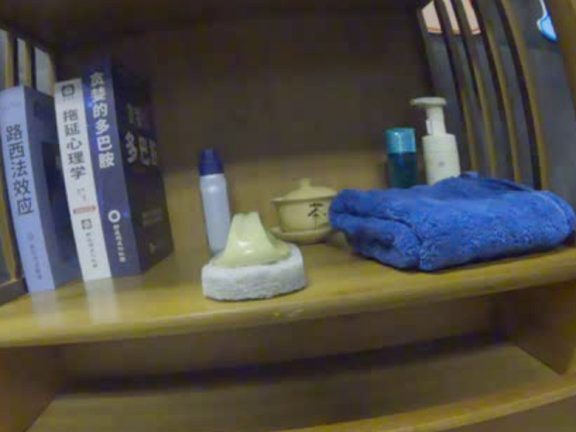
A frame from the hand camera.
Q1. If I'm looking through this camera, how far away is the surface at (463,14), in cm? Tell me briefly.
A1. From where the picture was taken, the surface at (463,14) is about 48.7 cm away.

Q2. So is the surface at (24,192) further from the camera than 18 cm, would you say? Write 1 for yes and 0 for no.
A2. 1

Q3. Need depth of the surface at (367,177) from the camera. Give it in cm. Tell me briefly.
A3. Seen from the camera, the surface at (367,177) lies at a depth of 64.4 cm.

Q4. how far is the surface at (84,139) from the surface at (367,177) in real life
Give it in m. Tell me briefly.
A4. The estimated distance from the surface at (84,139) to the surface at (367,177) is 0.378 m.

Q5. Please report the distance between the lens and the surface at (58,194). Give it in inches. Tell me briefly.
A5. The estimated depth of the surface at (58,194) from the camera is 18.1 in.

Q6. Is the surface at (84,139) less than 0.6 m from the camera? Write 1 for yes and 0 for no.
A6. 1

